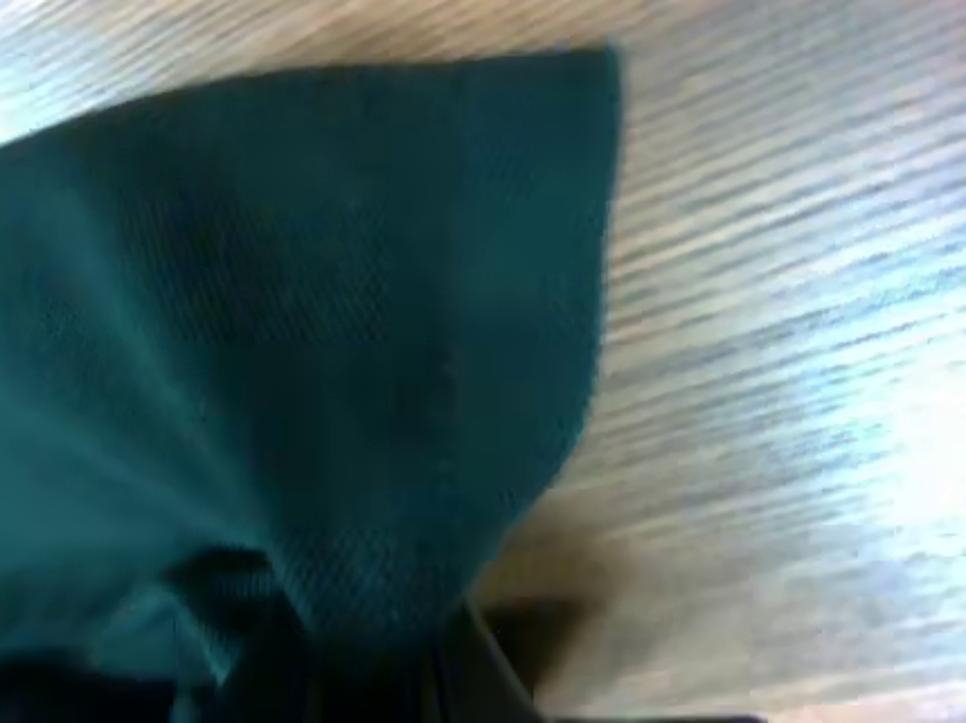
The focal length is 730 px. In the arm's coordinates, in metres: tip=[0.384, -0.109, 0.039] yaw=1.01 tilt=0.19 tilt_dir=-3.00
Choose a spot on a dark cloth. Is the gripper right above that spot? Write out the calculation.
Dark cloth: pixel (16, 408)
Going straight down, the gripper lands at: (413, 425)
Gap right in the image ≈ -0.079 m
Gap up in the image ≈ 0.001 m
Image right, in the arm's axes = (cos(yaw), sin(yaw)) = (cos(1.01), sin(1.01)) = (0.532, 0.847)
Image up, in the arm's axes = (-sin(yaw), cos(yaw)) = (-0.847, 0.532)
Move = gap right × image right + gap up × image up = -0.079 × (0.532, 0.847) + 0.001 × (-0.847, 0.532) = (-0.043, -0.066) m
New position = tip + move = (0.384, -0.109) + (-0.043, -0.066) = (0.341, -0.175) m
Distance to move = √((-0.043)² + (-0.066)²) = 0.079 m
Lined up (within 0.02 m)? 0.079 ≥ 0.02, so no
